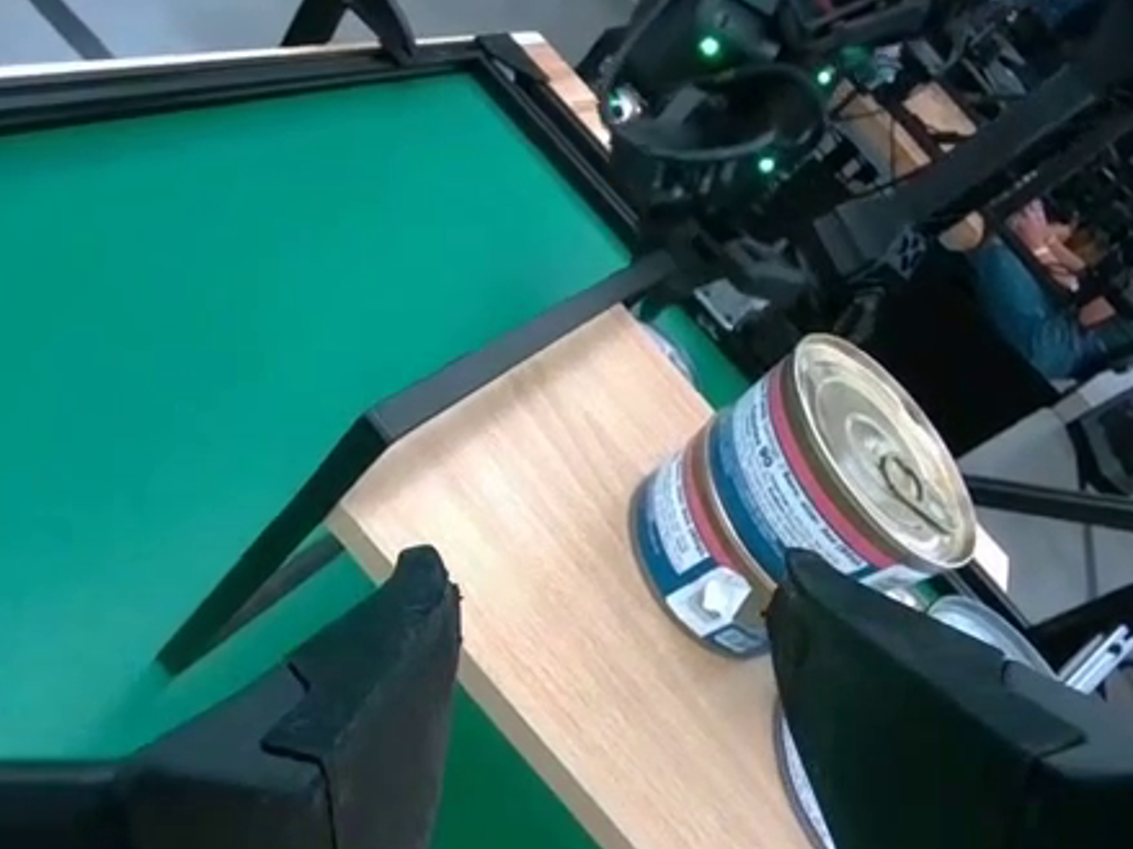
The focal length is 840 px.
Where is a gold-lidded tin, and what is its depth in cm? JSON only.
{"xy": [822, 473], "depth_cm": 24.2}
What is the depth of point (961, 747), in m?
0.06
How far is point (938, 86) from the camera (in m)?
1.84
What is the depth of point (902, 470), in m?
0.28
